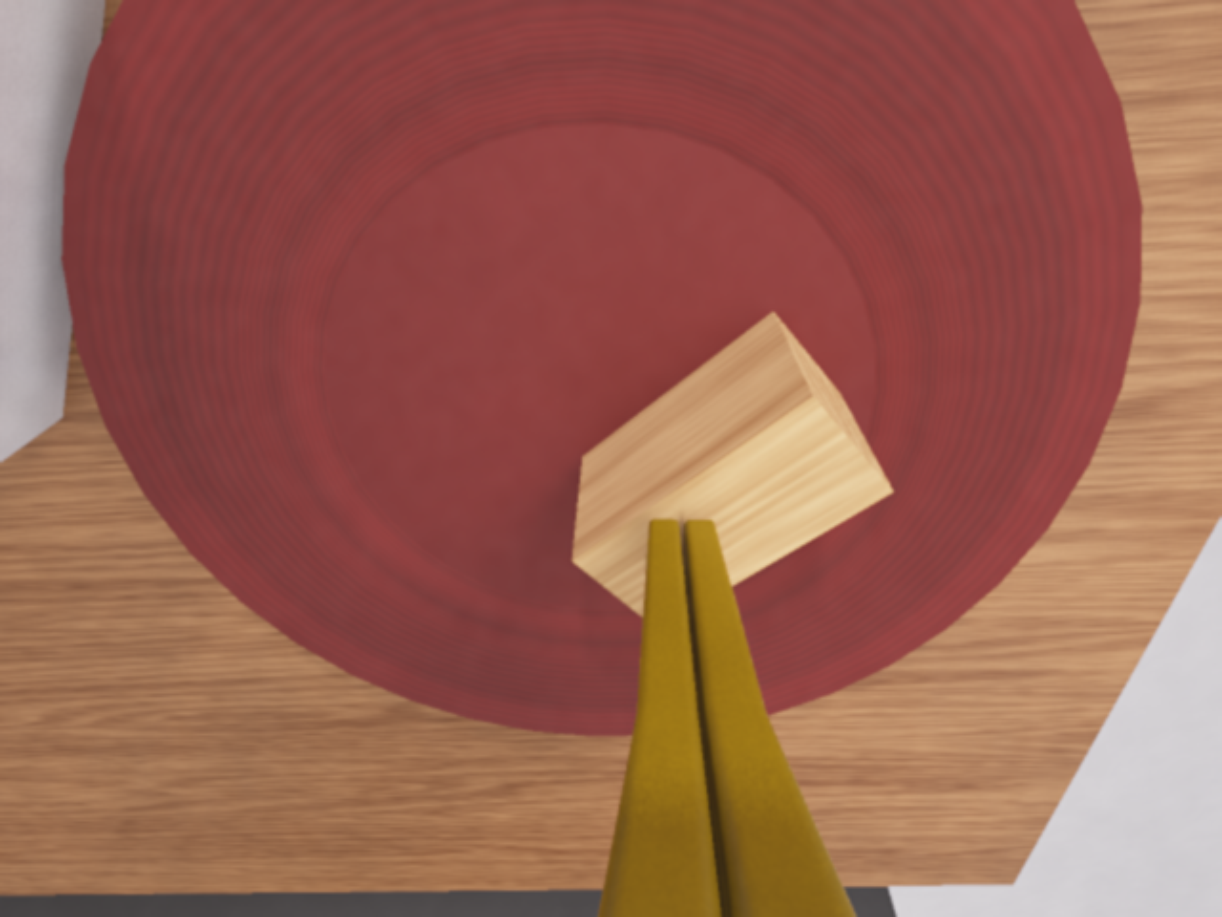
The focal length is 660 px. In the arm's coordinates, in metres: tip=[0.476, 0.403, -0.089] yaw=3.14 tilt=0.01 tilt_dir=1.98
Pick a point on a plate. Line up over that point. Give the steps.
Plate: at (554, 262)
Spot straight below the gripper: (678, 537)
Offset right in the picture ~ -0.026 m
Offset up in the picture ~ 0.045 m
Picture right, in the arm's axes = (cos(yaw), sin(yaw)) = (cos(3.14), sin(3.14)) = (-1.000, 0.002)
Picture up, in the arm's axes = (-sin(yaw), cos(yaw)) = (-0.002, -1.000)
Move = offset right * picture right + offset up * picture up = -0.026 * (-1.000, 0.002) + 0.045 * (-0.002, -1.000) = (0.026, -0.045) m
Goal = tip + move = (0.476, 0.403) + (0.026, -0.045) = (0.502, 0.358) m
Length of the move = sqrt(0.026**2 + (-0.045)**2) = 0.052 m
Already lined up (within 0.02 m)? 0.052 >= 0.02, so no
